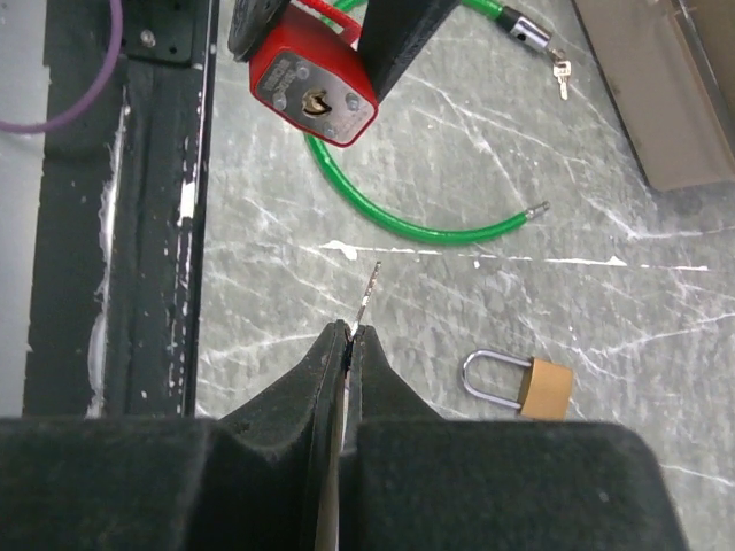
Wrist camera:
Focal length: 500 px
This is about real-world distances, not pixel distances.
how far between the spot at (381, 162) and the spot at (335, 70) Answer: approximately 35.3 cm
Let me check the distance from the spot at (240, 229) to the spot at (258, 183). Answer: approximately 4.5 cm
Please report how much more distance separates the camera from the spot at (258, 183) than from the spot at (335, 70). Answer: approximately 31.8 cm
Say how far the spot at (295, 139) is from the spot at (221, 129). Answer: approximately 6.6 cm
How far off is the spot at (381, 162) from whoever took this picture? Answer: approximately 47.4 cm
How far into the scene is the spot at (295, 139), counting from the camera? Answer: approximately 45.5 cm
